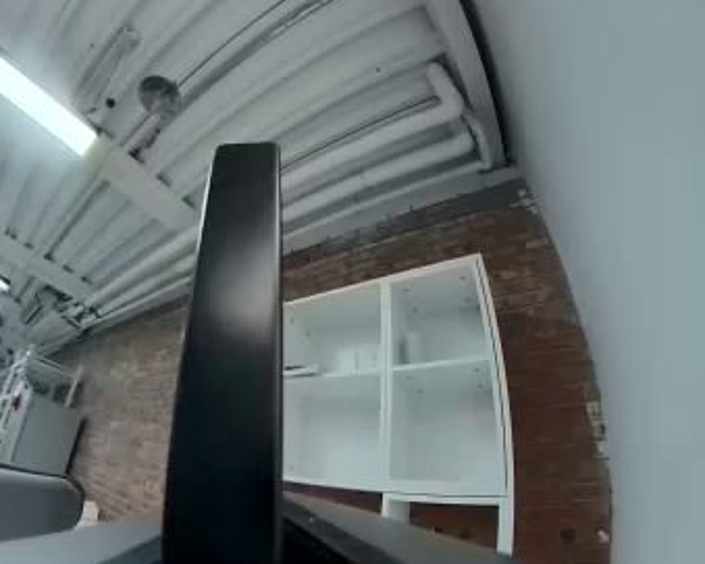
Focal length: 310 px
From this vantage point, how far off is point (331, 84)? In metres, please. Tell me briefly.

The distance between the lens and point (331, 84) is 1.33 m.

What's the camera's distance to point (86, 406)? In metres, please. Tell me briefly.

The depth of point (86, 406) is 1.97 m.

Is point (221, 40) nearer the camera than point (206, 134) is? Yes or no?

Yes.

